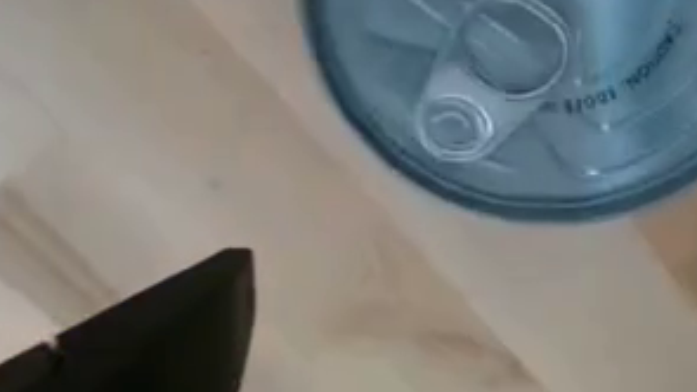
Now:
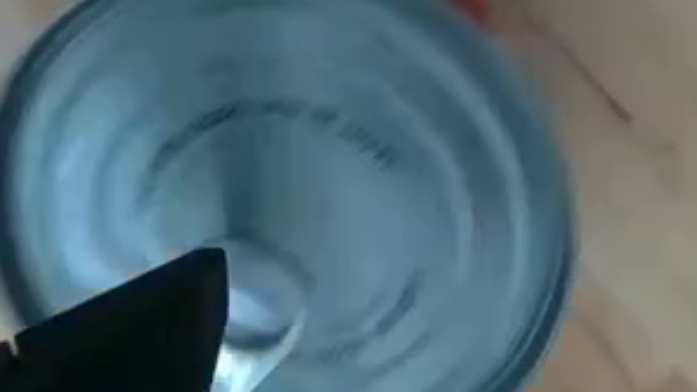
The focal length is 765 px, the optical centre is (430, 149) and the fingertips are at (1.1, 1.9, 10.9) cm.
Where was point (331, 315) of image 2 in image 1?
[591, 64]
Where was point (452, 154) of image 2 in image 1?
out of view
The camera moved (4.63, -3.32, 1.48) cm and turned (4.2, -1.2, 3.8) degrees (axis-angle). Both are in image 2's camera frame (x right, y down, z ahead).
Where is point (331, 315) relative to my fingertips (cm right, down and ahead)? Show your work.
Same point in image 1: (591, 64)
Lens distortion: small
Corrected for the turn = (591, 64) rotated by (-4.2, 1.2, -3.8) degrees = (603, 109)
Parallax in x = 603 - 331 = 272 px
Pixels from centre = 603 - 430 = 173 px
Depth = (focal length * move right - pixels from centre * move ahead) / parallax = (765 * 4.63 - 173 * 1.48) / 272 = (3541.95 - 256.04) / 272 = 3285.91 / 272 = 12.1 cm
Right of the camera = (x - centre x) * depth / focal length = (331 - 430) * 12.1 / 765 = -1.6 cm
Down from the camera = (y - centre y) * depth / focal length = (315 - 149) * 12.1 / 765 = 2.6 cm
From the fingertips = (right, down, depth) - fingertips = (-1.6, 2.6, 12.1) - (1.1, 1.9, 10.9) = (-2.7, 0.7, 1.2) cm
If I closed now, would that point be between the fingertips? maybe
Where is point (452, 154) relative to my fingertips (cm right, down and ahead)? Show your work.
Same point in image 1: out of view, so can't triangulate
Depth by eye ~ 11.2 cm
Right of the camera = (x - centre x) * depth / focal length = (452 - 430) * 11.2 / 765 = 0.3 cm
Down from the camera = (y - centre y) * depth / focal length = (154 - 149) * 11.2 / 765 = 0.1 cm
From the fingertips = (right, down, depth) - fingertips = (0.3, 0.1, 11.2) - (1.1, 1.9, 10.9) = (-0.8, -1.8, 0.3) cm
If I closed now, would that point be between the fingertips? maybe
